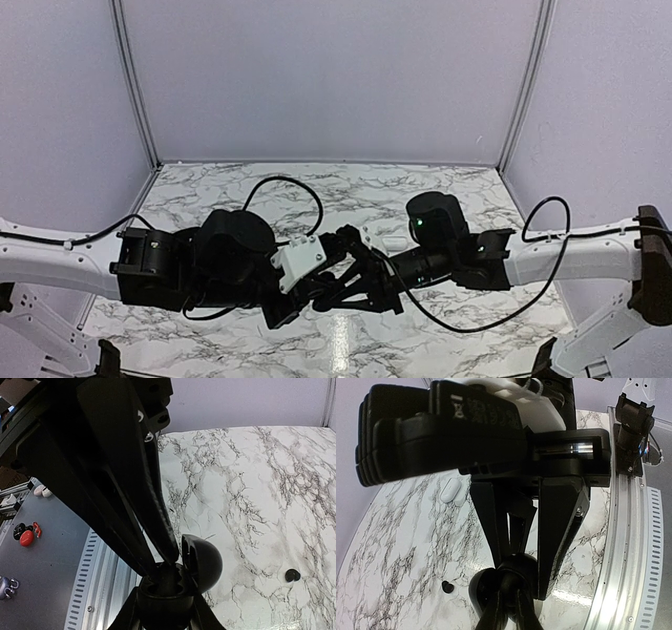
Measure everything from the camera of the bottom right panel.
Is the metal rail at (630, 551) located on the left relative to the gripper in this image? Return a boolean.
false
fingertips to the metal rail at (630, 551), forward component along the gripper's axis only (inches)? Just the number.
5.6
